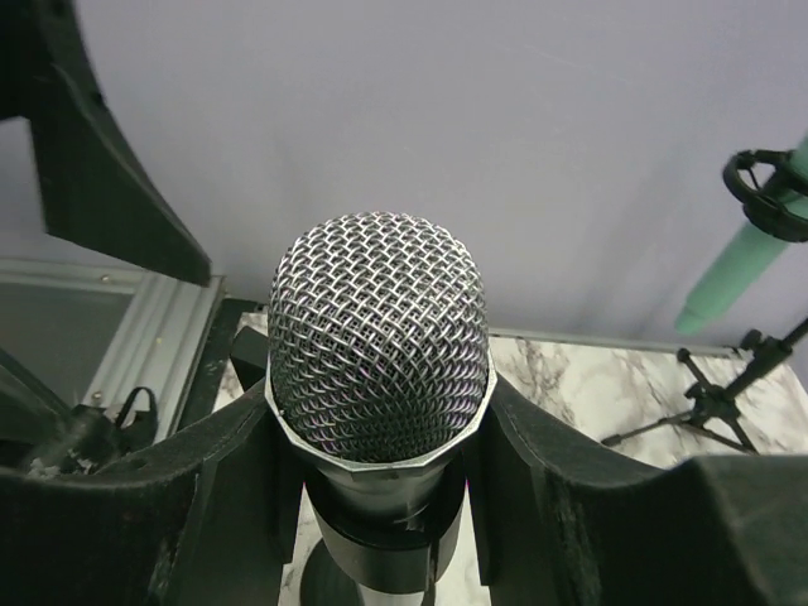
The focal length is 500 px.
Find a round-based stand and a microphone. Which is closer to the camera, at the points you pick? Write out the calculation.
Round-based stand: at (326, 586), depth ≈ 39.4 cm
Microphone: at (383, 378), depth ≈ 8.4 cm
Comparison: 8.4 < 39.4
Answer: microphone
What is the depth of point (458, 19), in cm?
38.5
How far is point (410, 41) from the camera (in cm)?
39.7
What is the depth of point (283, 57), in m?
0.407
